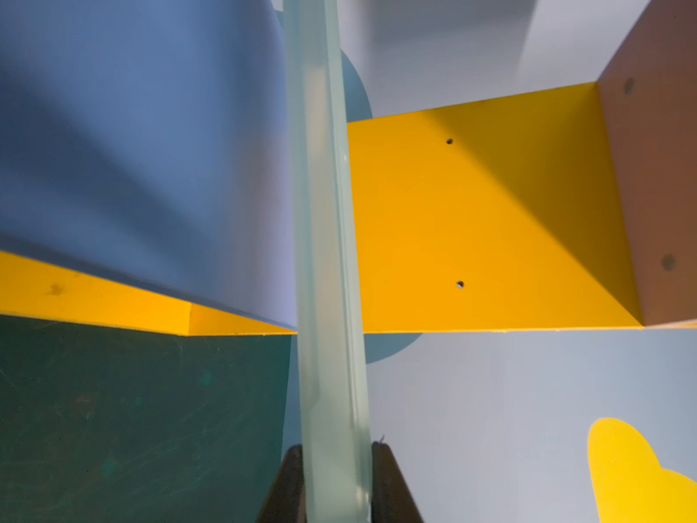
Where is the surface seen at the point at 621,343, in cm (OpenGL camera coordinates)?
(47.7, -13.4, -50.6)

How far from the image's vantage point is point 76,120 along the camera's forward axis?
80 millimetres

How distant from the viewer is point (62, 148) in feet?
0.250

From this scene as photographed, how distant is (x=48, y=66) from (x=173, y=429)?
0.294 metres

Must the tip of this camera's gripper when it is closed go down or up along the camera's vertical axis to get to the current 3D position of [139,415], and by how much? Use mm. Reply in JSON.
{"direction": "down", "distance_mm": 65}

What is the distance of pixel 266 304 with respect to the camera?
173 mm

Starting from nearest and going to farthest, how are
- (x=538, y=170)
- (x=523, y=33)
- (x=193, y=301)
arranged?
1. (x=193, y=301)
2. (x=538, y=170)
3. (x=523, y=33)

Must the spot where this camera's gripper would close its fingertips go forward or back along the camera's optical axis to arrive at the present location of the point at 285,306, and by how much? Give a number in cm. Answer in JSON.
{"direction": "forward", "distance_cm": 10.6}

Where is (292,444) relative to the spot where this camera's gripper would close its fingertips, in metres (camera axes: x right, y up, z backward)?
(-0.100, -0.254, -0.417)

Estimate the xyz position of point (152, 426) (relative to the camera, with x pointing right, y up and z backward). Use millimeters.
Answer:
(-175, -138, -250)

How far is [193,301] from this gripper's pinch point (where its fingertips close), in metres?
0.081

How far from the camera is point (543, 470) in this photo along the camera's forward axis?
0.459 m

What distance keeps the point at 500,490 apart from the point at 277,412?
0.390 metres

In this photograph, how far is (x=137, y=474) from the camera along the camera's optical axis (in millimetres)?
231

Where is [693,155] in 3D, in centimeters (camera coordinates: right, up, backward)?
(20.0, 5.7, -17.8)

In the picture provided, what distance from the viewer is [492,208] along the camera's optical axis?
256 millimetres

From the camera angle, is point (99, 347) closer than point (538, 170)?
Yes

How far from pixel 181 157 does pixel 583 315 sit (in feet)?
0.904

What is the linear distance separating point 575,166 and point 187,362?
0.396 metres

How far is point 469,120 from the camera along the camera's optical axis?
11.04 inches

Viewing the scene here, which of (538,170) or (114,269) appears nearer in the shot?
(114,269)

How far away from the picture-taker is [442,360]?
54.6cm

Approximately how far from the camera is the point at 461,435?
0.498 metres

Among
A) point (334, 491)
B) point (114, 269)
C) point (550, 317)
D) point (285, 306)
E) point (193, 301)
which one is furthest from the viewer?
point (550, 317)

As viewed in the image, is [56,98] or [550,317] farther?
[550,317]

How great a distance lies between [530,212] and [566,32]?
201 millimetres

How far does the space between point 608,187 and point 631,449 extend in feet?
1.527
